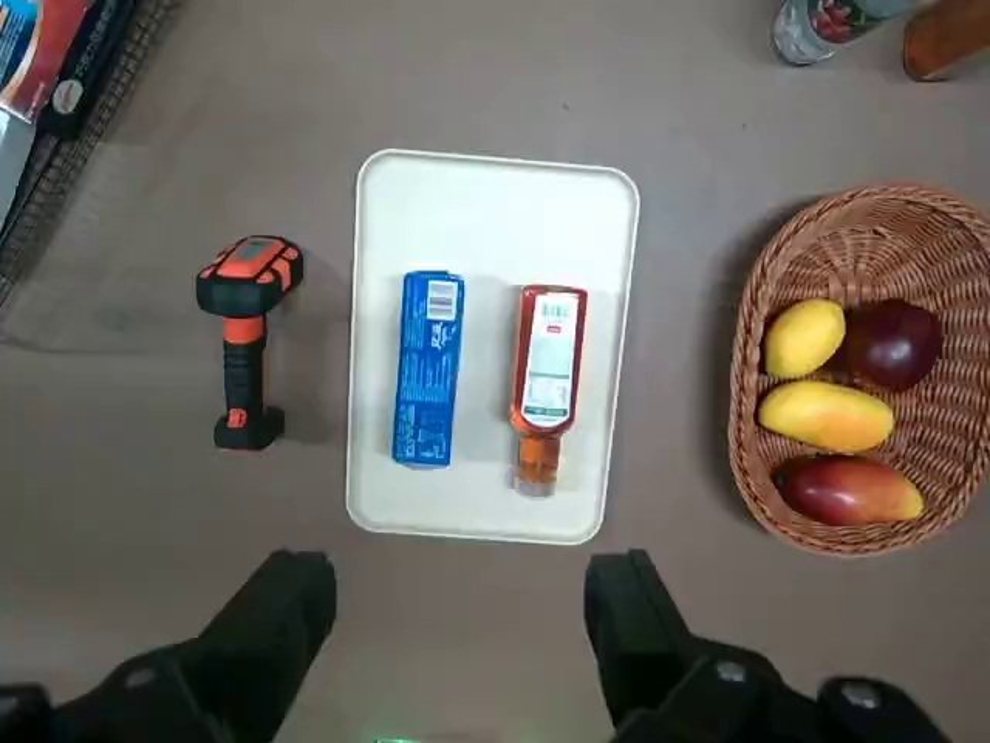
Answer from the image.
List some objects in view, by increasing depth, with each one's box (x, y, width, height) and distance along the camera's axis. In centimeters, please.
1. orange black power drill: [196, 235, 107, 215], 49.3 cm
2. amber liquid bottle: [509, 285, 79, 210], 52.6 cm
3. blue box: [391, 271, 73, 196], 52.7 cm
4. dark purple fruit: [845, 299, 97, 93], 53.6 cm
5. black mesh basket: [0, 0, 181, 308], 54.0 cm
6. yellow mango: [764, 299, 81, 80], 54.1 cm
7. yellow mango: [758, 381, 136, 73], 55.1 cm
8. brown wicker basket: [729, 184, 261, 372], 56.0 cm
9. red mango: [773, 455, 150, 71], 56.9 cm
10. white tray: [346, 150, 293, 395], 57.1 cm

